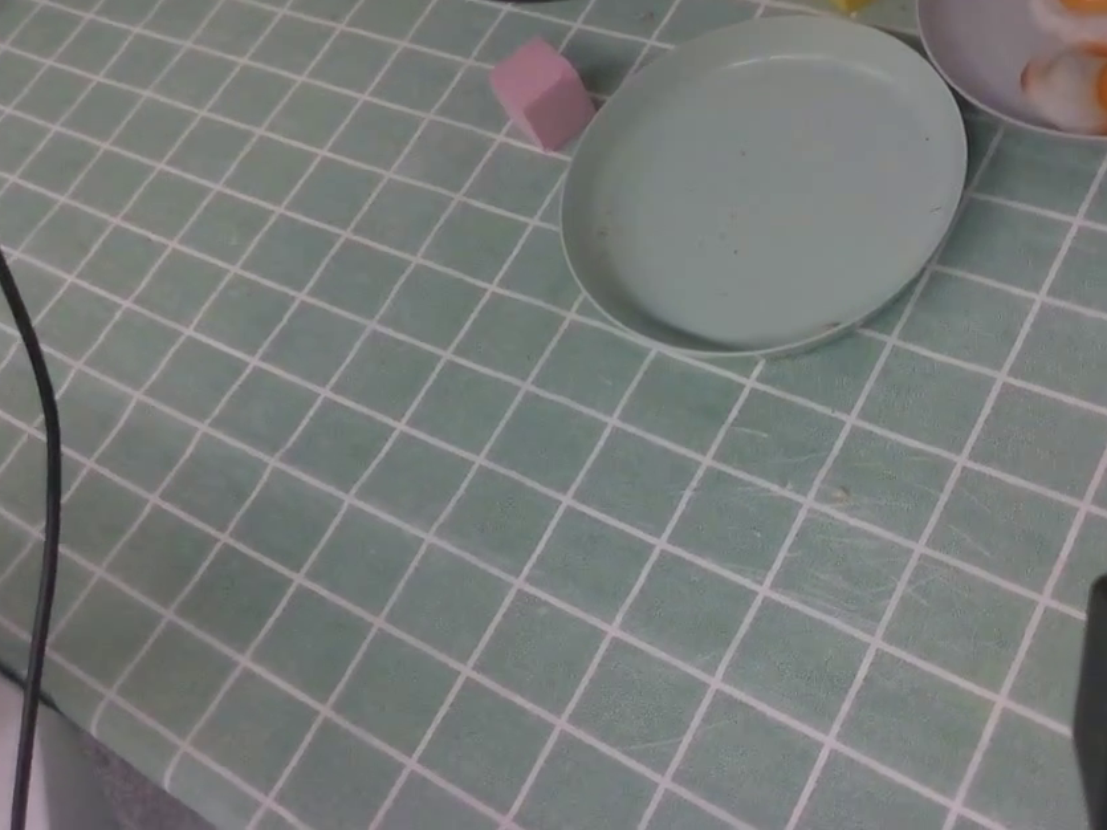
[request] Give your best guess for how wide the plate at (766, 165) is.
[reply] approx. 19 cm
